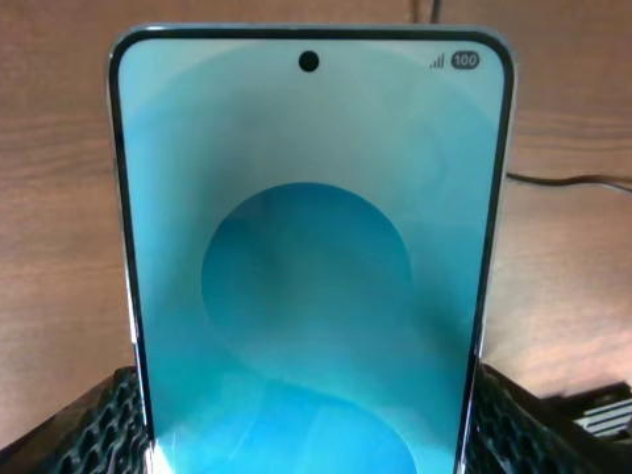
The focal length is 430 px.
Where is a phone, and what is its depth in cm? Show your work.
Pixel: (312, 136)
Opposite edges: (125, 249), (491, 249)
Size in the image = 491 - 125 = 366 px
Real size: about 6.9 cm
Distance from the camera = focal length * real size / size in the image = 430 * 6.9 / 366 = 8.1 cm
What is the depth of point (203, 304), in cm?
8.4
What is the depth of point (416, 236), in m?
0.080
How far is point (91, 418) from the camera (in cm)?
7.2
